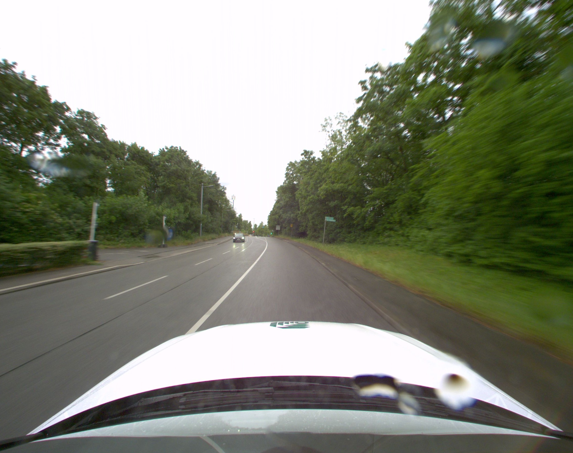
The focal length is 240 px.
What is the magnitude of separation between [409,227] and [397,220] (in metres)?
1.03

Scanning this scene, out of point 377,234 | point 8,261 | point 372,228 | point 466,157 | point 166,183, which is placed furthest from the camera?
point 166,183

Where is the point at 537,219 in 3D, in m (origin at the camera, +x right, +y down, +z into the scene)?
(6.44, -0.17, 6.09)

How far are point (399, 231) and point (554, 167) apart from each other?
35.7 feet

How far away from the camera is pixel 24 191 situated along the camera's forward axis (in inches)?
726

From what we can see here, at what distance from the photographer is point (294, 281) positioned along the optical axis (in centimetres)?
734

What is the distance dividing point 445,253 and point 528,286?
381 centimetres

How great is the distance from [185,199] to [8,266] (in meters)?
29.8

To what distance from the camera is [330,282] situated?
24.1 ft

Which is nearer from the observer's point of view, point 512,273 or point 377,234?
point 512,273

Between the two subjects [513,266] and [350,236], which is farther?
[350,236]

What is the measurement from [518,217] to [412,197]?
8.59 meters

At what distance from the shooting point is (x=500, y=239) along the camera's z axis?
6937mm

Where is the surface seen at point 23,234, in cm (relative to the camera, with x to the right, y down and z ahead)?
(-1801, 52, 1617)

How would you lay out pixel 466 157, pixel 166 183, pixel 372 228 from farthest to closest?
pixel 166 183
pixel 372 228
pixel 466 157

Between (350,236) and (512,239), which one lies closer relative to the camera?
(512,239)

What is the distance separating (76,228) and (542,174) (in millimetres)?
26623

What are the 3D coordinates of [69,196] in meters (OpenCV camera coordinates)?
(-18.25, -2.48, 19.98)

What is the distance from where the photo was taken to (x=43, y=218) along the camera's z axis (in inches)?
663

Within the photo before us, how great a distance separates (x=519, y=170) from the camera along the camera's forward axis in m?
5.05

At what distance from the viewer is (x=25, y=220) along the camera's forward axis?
51.9 ft

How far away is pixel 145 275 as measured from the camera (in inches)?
340

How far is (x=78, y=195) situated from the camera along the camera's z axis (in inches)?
971
